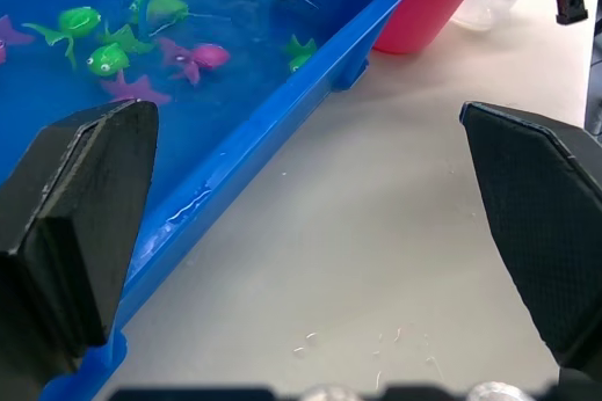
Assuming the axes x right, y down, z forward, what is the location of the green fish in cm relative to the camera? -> [-8.7, -3.9, 22.3]
